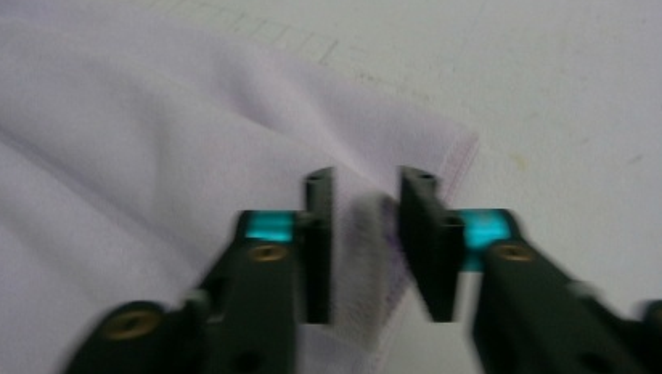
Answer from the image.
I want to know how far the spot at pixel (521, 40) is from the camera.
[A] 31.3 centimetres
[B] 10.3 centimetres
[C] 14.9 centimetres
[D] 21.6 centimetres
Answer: [D]
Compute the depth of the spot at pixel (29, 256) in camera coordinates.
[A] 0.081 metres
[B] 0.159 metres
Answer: [B]
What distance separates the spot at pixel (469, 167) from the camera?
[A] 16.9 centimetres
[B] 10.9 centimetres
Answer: [A]
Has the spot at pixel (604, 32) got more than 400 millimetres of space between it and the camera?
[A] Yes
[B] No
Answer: [B]
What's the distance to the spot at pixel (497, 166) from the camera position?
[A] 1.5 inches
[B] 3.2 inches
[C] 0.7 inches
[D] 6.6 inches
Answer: [D]
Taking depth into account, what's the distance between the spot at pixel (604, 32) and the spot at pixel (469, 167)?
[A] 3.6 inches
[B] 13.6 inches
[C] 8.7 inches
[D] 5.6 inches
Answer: [D]
